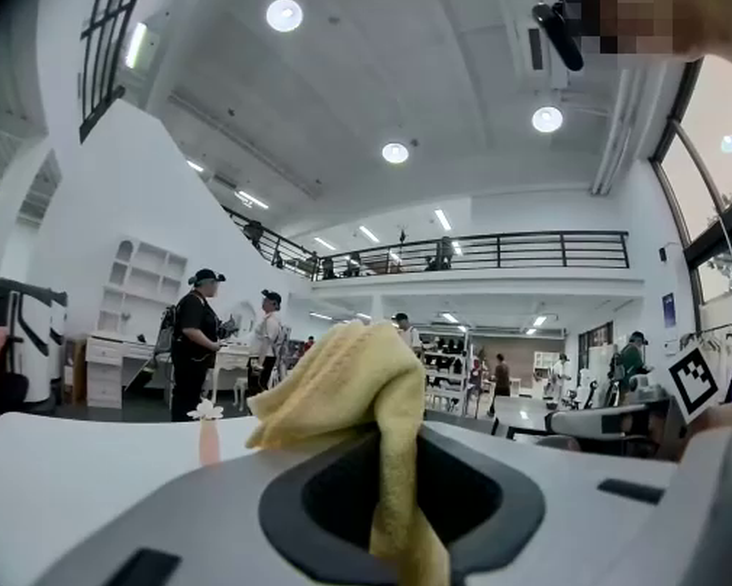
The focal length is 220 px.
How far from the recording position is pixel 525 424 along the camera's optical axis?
104.8 centimetres

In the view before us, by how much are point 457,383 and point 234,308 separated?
4860 millimetres

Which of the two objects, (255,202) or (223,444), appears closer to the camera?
(223,444)

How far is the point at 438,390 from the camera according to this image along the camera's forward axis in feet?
14.444

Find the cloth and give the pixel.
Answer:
(364, 388)

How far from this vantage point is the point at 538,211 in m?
3.986

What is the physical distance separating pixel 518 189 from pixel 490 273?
236.1 cm

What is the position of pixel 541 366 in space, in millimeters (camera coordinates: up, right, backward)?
(-2742, 6771, -6607)

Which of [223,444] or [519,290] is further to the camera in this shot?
[519,290]

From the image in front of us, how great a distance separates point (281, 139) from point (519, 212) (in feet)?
20.911

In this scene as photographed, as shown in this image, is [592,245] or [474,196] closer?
[592,245]

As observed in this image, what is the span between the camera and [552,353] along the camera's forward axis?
6.469 m

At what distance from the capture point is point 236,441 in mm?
553

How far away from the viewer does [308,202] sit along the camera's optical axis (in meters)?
8.017

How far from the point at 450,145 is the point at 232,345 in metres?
6.283

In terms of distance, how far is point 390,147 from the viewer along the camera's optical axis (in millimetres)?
4150

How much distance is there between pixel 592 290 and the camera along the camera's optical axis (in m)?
2.755

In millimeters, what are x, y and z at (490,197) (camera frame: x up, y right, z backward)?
(2422, 2981, -4727)
